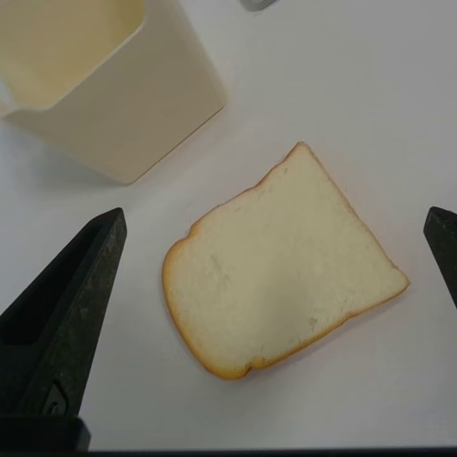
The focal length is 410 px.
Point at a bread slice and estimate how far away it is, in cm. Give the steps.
Location: (280, 268)
Edges: (184, 341), (355, 214)
Span in the image = √((355 − 184)² + (341 − 214)²) = 213 px
True span ≈ 13.1 cm
Distance from the camera = focal length × true span ÷ span in the image = 410 × 13.1 ÷ 213 = 25.2 cm
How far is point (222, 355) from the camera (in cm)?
24.9
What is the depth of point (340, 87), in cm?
28.7
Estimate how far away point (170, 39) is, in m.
0.23
